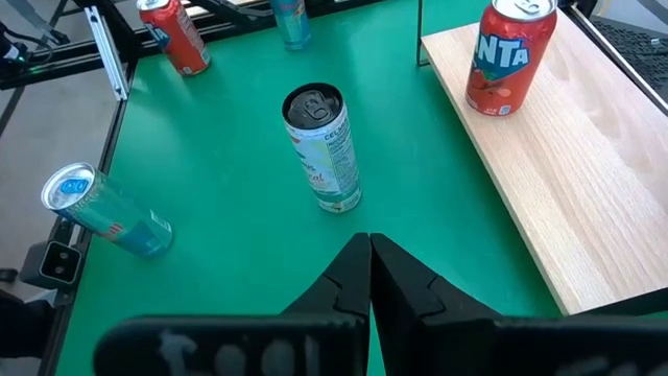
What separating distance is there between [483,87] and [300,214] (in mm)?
255

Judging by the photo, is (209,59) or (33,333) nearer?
(33,333)

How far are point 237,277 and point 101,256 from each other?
7.61 inches

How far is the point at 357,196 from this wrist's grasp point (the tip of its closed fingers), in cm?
29.4

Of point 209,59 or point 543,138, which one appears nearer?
point 543,138

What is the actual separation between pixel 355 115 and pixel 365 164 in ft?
0.291

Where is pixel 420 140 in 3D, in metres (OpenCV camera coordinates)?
(0.110, -0.065, 0.450)

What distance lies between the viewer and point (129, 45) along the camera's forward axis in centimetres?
61.6

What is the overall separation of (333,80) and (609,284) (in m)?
0.425

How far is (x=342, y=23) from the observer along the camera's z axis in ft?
1.978

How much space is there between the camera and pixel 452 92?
1.386ft

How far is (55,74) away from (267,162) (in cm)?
52.6

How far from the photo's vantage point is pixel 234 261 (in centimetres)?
39.9

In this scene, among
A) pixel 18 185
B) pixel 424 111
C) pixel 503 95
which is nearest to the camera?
pixel 503 95

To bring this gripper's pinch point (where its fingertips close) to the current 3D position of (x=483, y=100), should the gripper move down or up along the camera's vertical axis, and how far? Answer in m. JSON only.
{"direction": "up", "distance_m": 0.118}

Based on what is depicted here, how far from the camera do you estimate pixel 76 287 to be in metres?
0.411

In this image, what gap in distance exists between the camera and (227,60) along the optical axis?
598 mm

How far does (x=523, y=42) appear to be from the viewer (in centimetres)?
30.7

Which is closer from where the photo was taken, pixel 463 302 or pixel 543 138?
pixel 463 302

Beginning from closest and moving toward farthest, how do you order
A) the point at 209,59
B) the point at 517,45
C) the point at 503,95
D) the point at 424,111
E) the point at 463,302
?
the point at 463,302
the point at 517,45
the point at 503,95
the point at 424,111
the point at 209,59

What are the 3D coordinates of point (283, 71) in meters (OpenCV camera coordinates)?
(-0.090, -0.196, 0.561)

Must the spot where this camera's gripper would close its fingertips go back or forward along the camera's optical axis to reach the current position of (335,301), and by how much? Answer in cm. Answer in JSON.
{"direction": "back", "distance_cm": 4.6}

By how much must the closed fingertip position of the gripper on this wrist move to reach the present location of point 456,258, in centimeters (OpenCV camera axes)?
(11.7, 5.5, 25.2)

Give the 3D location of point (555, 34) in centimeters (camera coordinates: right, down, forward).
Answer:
(29.1, -20.6, 44.5)

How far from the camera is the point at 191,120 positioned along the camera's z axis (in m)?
0.532

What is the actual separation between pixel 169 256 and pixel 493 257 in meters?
0.378

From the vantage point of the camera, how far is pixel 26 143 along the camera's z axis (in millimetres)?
1861
